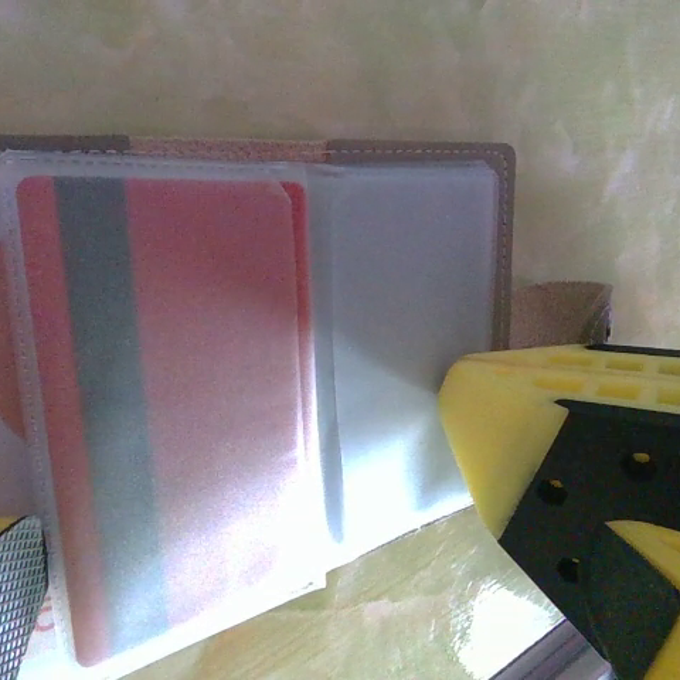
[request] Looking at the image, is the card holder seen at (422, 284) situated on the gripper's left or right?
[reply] right
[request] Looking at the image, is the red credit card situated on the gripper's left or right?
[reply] left
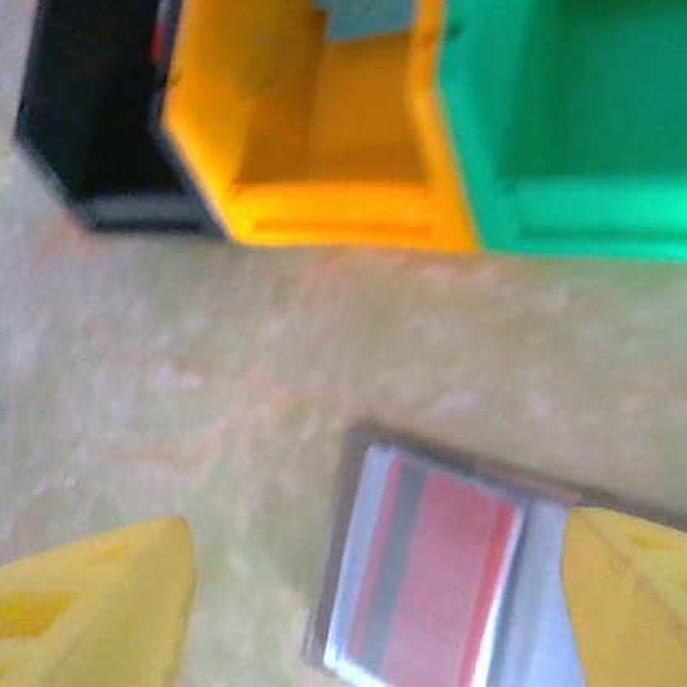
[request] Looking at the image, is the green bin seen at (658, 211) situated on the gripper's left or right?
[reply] right
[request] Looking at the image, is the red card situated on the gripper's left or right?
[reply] right
